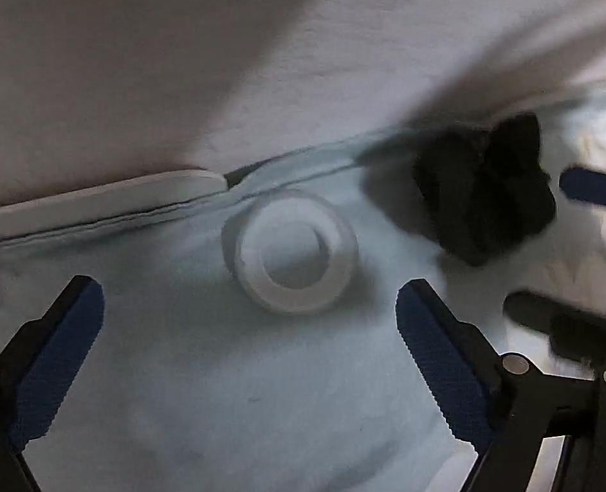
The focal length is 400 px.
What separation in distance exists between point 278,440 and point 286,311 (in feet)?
0.156

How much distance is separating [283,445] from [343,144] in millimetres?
115

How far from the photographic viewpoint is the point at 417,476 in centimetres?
14.2

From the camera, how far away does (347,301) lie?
0.144m

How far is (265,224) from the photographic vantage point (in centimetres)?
13.6

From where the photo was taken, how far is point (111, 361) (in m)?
0.117

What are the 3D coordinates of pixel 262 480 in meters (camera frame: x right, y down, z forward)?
(-0.012, 0.086, 0.126)

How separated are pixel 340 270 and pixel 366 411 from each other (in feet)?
0.181

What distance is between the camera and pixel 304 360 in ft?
0.447

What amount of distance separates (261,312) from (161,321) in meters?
0.034

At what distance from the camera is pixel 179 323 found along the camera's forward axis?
0.127 meters

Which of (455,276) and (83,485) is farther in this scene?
(455,276)

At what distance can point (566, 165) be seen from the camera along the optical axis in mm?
189

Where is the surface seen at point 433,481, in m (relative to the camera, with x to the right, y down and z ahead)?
(0.059, 0.103, 0.144)

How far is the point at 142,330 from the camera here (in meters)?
0.123
